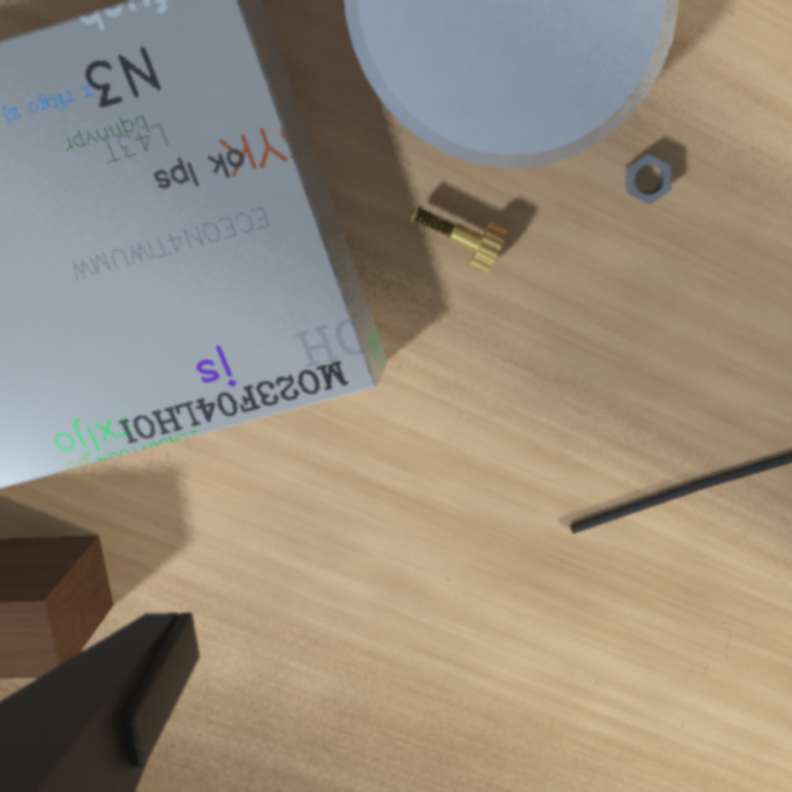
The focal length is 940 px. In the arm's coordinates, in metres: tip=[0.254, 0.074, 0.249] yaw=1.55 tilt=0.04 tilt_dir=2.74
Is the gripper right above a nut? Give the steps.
Nut: at (662, 185)
Where the gripper would land: (520, 288)
Gap right in the image ≈ 0.042 m
Gap up in the image ≈ 0.032 m
Image right, in the arm's axes = (cos(yaw), sin(yaw)) = (cos(1.55), sin(1.55)) = (0.021, 1.000)
Image up, in the arm's axes = (-sin(yaw), cos(yaw)) = (-1.000, 0.021)
Move = gap right * image right + gap up * image up = 0.042 * (0.021, 1.000) + 0.032 * (-1.000, 0.021) = (-0.031, 0.043) m
Target = tip + move = (0.254, 0.074) + (-0.031, 0.043) = (0.223, 0.117) m
Length of the move = sqrt((-0.031)^2 + 0.043^2) = 0.053 m
Lined up (within 0.02 m)? 0.053 >= 0.02, so no
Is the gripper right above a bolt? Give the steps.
Bolt: at (467, 238)
Where the gripper would land: (520, 288)
Gap right in the image ≈ -0.016 m
Gap up in the image ≈ 0.018 m
Image right, in the arm's axes = (cos(yaw), sin(yaw)) = (cos(1.55), sin(1.55)) = (0.021, 1.000)
Image up, in the arm's axes = (-sin(yaw), cos(yaw)) = (-1.000, 0.021)
Move = gap right * image right + gap up * image up = -0.016 * (0.021, 1.000) + 0.018 * (-1.000, 0.021) = (-0.018, -0.016) m
Target = tip + move = (0.254, 0.074) + (-0.018, -0.016) = (0.236, 0.058) m
Length of the move = sqrt((-0.018)^2 + (-0.016)^2) = 0.024 m
Lined up (within 0.02 m)? 0.024 >= 0.02, so no
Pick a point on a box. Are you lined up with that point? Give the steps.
Box: at (83, 253)
Where the gripper would land: (520, 288)
Gap right in the image ≈ -0.122 m
Gap up in the image ≈ 0.017 m
Image right, in the arm's axes = (cos(yaw), sin(yaw)) = (cos(1.55), sin(1.55)) = (0.021, 1.000)
Image up, in the arm's axes = (-sin(yaw), cos(yaw)) = (-1.000, 0.021)
Move = gap right * image right + gap up * image up = -0.122 * (0.021, 1.000) + 0.017 * (-1.000, 0.021) = (-0.020, -0.122) m
Target = tip + move = (0.254, 0.074) + (-0.020, -0.122) = (0.234, -0.048) m
Length of the move = sqrt((-0.020)^2 + (-0.122)^2) = 0.124 m
Lined up (within 0.02 m)? 0.124 >= 0.02, so no
